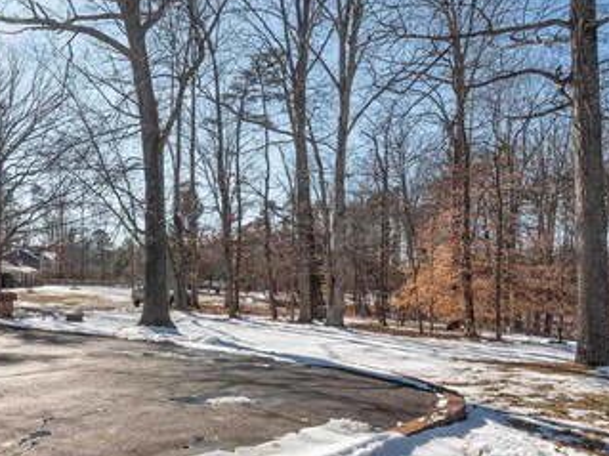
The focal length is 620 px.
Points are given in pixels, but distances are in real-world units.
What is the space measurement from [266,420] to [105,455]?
1518 mm

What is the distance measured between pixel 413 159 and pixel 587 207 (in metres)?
20.8

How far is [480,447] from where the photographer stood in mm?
4832

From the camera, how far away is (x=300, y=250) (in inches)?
830

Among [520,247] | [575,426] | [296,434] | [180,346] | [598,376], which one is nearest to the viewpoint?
[296,434]

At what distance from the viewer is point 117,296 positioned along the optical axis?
42.6 metres

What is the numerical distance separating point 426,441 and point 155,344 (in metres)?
6.67

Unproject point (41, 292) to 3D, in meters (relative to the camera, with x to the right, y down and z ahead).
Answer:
(-19.90, 4.96, 43.94)

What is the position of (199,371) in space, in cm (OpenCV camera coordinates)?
(-130, 176, 745)

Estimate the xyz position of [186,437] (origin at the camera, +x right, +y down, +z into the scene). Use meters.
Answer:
(-0.85, 1.50, 4.33)

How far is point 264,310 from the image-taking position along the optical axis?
131 ft

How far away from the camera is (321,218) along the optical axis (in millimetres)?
19029

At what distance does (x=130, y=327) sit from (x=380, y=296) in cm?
2078

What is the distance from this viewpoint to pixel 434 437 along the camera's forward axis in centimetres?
497

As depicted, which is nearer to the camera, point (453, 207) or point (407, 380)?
point (407, 380)

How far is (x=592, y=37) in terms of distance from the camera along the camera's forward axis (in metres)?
9.28

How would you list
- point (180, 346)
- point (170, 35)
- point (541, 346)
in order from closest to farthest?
1. point (180, 346)
2. point (541, 346)
3. point (170, 35)

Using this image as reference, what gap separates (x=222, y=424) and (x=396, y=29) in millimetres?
5206

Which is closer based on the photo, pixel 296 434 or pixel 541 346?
pixel 296 434

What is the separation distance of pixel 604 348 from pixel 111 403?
23.5ft

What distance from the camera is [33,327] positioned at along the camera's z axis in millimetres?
13770

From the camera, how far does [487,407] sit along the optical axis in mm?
6290

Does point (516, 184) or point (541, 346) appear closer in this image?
point (541, 346)
